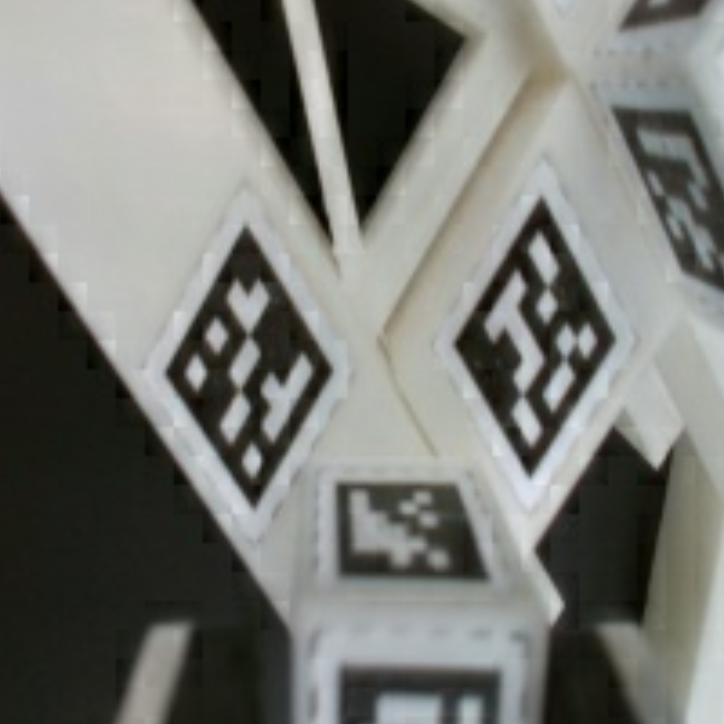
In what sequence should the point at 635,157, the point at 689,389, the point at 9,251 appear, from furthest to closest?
1. the point at 9,251
2. the point at 689,389
3. the point at 635,157

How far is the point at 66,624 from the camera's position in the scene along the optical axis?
19.6 centimetres

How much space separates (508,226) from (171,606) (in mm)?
148

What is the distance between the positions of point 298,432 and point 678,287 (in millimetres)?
70

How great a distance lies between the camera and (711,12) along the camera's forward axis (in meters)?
0.07

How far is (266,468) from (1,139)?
2.10 inches

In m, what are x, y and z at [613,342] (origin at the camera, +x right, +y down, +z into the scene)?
(0.046, -0.002, 0.106)

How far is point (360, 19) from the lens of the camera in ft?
0.57

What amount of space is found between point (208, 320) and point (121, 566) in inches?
4.65

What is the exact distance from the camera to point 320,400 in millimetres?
104

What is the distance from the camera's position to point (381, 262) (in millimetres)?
109

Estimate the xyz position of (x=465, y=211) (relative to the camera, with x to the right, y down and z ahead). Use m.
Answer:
(0.019, -0.016, 0.108)

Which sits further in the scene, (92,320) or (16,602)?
(16,602)

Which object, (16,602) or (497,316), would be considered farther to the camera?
(16,602)

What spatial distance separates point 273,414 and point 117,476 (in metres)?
0.11

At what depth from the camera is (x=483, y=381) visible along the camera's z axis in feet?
0.34

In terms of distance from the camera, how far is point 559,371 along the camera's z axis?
0.348 feet

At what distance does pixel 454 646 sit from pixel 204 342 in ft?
0.18

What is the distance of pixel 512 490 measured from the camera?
0.356 feet

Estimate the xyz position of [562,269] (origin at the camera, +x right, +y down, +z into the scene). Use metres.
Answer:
(0.036, -0.009, 0.104)

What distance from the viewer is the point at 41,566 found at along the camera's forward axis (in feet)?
0.63

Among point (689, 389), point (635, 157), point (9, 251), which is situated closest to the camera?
point (635, 157)

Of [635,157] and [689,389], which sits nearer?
[635,157]
